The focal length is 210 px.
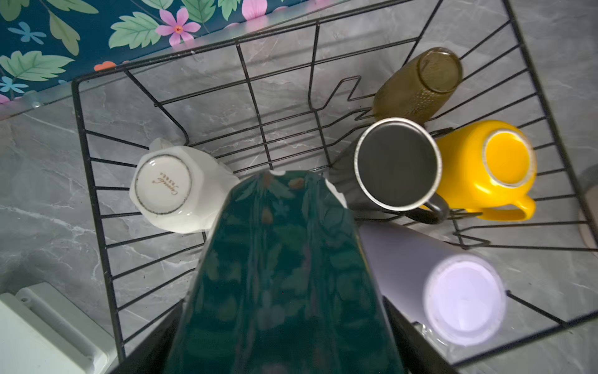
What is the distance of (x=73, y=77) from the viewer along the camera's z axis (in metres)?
0.328

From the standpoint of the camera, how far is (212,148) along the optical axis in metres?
0.311

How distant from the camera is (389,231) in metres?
0.220

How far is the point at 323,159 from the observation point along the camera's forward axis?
31.4 cm

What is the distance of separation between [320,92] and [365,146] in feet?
0.566

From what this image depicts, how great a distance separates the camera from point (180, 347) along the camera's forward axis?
57mm

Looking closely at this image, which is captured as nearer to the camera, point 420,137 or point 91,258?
point 420,137

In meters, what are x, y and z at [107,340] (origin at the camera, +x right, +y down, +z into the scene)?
(-0.235, 0.184, 0.273)

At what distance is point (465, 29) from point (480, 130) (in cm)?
26.6

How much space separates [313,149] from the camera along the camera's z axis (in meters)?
0.315

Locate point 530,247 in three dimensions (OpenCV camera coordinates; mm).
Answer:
(362, 80, 310)

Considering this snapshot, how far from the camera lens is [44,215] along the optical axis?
296mm

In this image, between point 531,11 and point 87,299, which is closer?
point 87,299

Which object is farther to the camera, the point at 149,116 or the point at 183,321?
the point at 149,116

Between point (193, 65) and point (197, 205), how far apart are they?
0.837 ft

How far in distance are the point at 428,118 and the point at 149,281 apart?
16.38 inches

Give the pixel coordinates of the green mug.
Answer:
[281, 275]

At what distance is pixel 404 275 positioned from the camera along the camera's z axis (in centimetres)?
16.8

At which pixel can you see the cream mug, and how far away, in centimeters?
(168, 188), 17.1 centimeters
